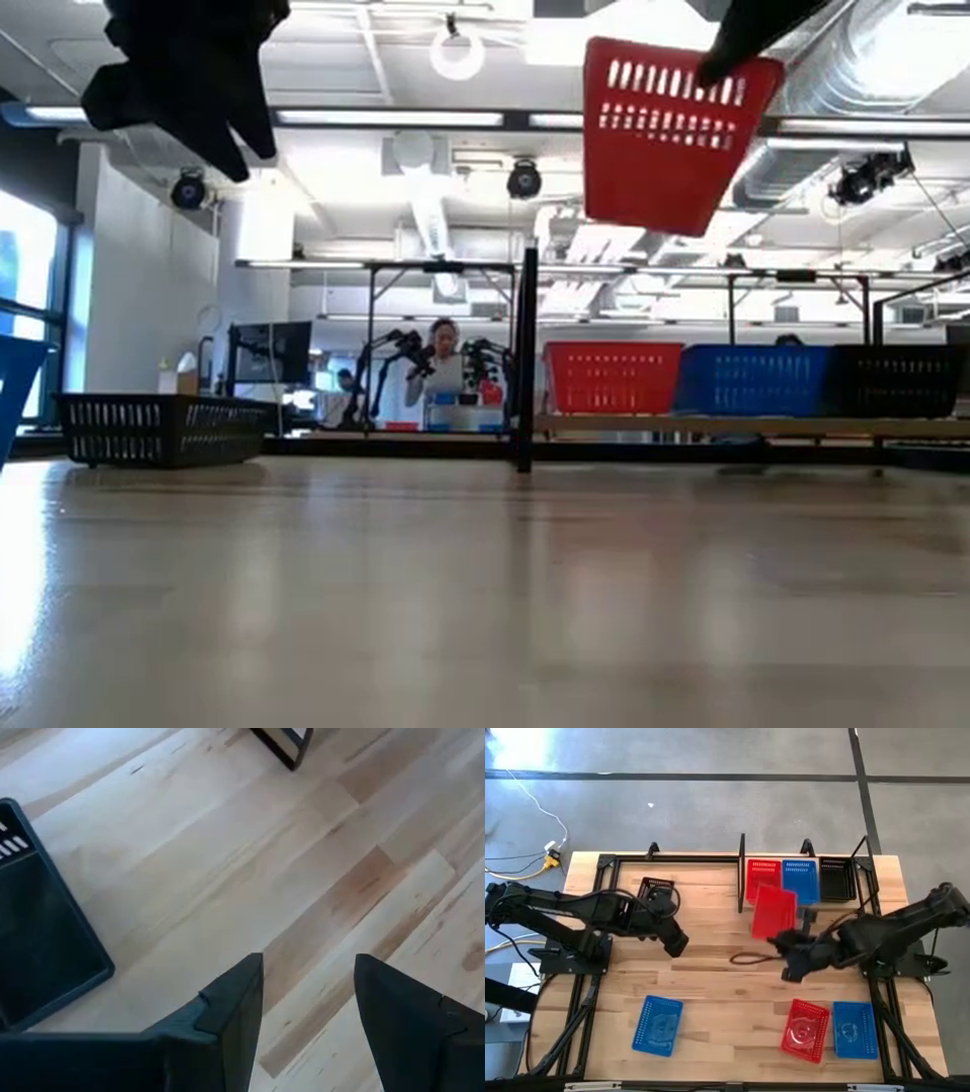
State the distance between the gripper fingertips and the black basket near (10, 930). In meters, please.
Roughly 0.287 m
